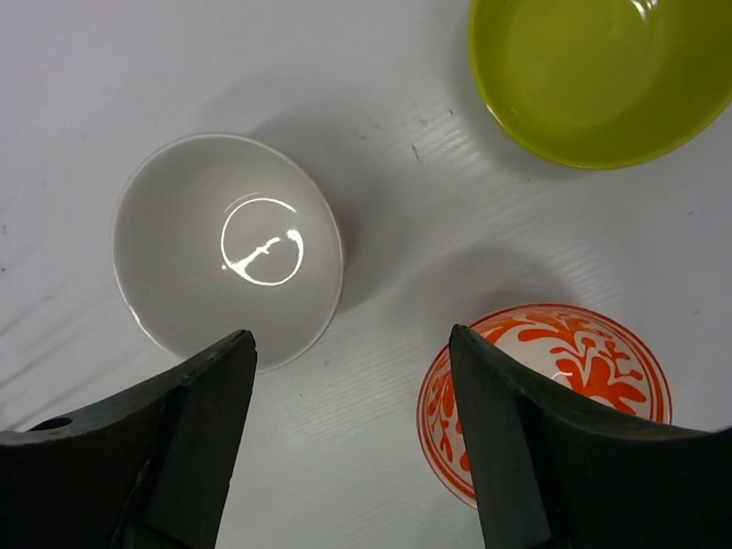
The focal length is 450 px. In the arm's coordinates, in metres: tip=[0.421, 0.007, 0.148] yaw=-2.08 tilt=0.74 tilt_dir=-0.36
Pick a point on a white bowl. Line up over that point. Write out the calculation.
White bowl: at (227, 240)
Going straight down, the gripper lands at: (386, 283)
Gap right in the image ≈ -0.087 m
Gap up in the image ≈ 0.026 m
Image right, in the arm's axes = (cos(yaw), sin(yaw)) = (cos(-2.08), sin(-2.08)) = (-0.487, -0.873)
Image up, in the arm's axes = (-sin(yaw), cos(yaw)) = (0.873, -0.487)
Move = gap right × image right + gap up × image up = -0.087 × (-0.487, -0.873) + 0.026 × (0.873, -0.487) = (0.065, 0.063) m
New position = tip + move = (0.421, 0.007) + (0.065, 0.063) = (0.486, 0.070) m
Length of the move = √(0.065² + 0.063²) = 0.091 m
Lined up before moving (within 0.02 m)? 0.091 ≥ 0.02, so no
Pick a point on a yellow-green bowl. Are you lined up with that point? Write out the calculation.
Yellow-green bowl: at (593, 82)
Going straight down, the gripper lands at: (386, 283)
Gap right in the image ≈ 0.103 m
Gap up in the image ≈ 0.102 m
Image right, in the arm's axes = (cos(yaw), sin(yaw)) = (cos(-2.08), sin(-2.08)) = (-0.487, -0.873)
Image up, in the arm's axes = (-sin(yaw), cos(yaw)) = (0.873, -0.487)
Move = gap right × image right + gap up × image up = 0.103 × (-0.487, -0.873) + 0.102 × (0.873, -0.487) = (0.039, -0.140) m
New position = tip + move = (0.421, 0.007) + (0.039, -0.140) = (0.460, -0.133) m
Length of the move = √(0.039² + (-0.140)²) = 0.145 m
Lined up (within 0.02 m)? 0.145 ≥ 0.02, so no
